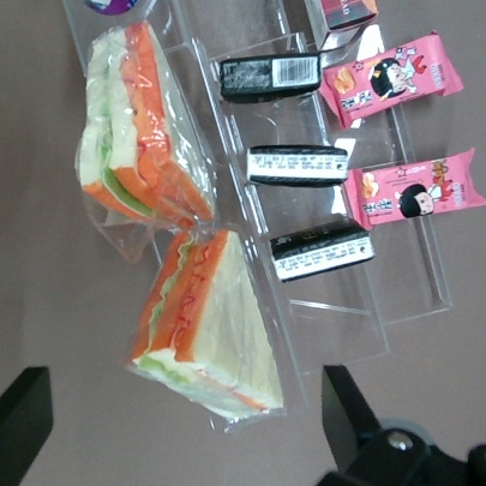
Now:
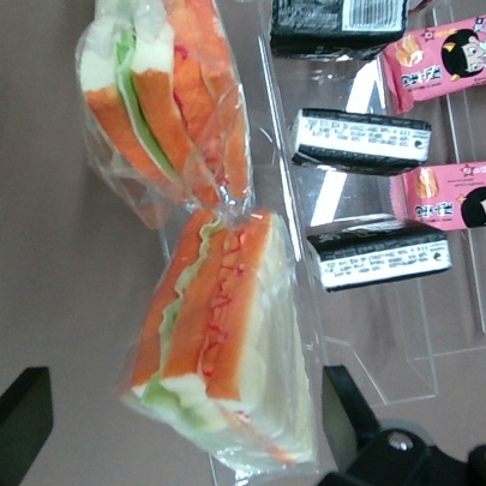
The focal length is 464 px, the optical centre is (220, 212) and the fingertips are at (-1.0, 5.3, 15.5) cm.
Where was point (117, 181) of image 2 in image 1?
[109, 231]
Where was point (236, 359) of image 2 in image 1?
[193, 337]
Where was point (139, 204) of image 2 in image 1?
[126, 243]
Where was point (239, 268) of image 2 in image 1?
[202, 276]
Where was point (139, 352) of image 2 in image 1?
[137, 337]
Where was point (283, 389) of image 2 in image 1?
[235, 354]
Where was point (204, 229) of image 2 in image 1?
[181, 248]
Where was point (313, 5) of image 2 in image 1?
[250, 70]
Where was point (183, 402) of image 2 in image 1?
[166, 366]
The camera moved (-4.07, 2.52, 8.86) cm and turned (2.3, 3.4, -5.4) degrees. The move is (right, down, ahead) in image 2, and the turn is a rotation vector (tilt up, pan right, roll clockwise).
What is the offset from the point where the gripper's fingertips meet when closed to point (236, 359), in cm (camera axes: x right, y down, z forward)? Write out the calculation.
Match in image 1: (193, 337)
Lens distortion: small
With the camera's turn undone = (193, 337) rotated by (-2.3, -3.4, 5.4) degrees = (152, 354)
Parallax in x = 152 - 236 = -84 px
Pixels from centre = 152 - 220 = -68 px
Depth = (focal length · move right - pixels from centre · move ahead) / parallax = (464 · (-4.07) - (-68) · 8.86) / (-84) = (-1888.48 - (-602.48)) / (-84) = -1286 / (-84) = 15.3 cm
Right of the camera = (x - centre x) · depth / focal length = (236 - 220) · 15.3 / 464 = 0.5 cm
Down from the camera = (y - centre y) · depth / focal length = (359 - 212) · 15.3 / 464 = 4.8 cm
Offset = (right, down, depth) - fingertips = (0.5, 4.8, 15.3) - (-1.0, 5.3, 15.5) = (1.5, -0.5, -0.2) cm
Between the fingers? yes
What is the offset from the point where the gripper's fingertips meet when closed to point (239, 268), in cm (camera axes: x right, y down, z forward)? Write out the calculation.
Match in image 1: (202, 276)
Lens distortion: small
With the camera's turn undone = (202, 276) rotated by (-2.3, -3.4, 5.4) degrees = (167, 292)
Parallax in x = 167 - 239 = -72 px
Pixels from centre = 167 - 220 = -53 px
Depth = (focal length · move right - pixels from centre · move ahead) / parallax = (464 · (-4.07) - (-53) · 8.86) / (-72) = (-1888.48 - (-469.58)) / (-72) = -1418.9 / (-72) = 19.7 cm
Right of the camera = (x - centre x) · depth / focal length = (239 - 220) · 19.7 / 464 = 0.8 cm
Down from the camera = (y - centre y) · depth / focal length = (268 - 212) · 19.7 / 464 = 2.4 cm
Offset = (right, down, depth) - fingertips = (0.8, 2.4, 19.7) - (-1.0, 5.3, 15.5) = (1.8, -2.9, 4.2) cm
Between the fingers? no
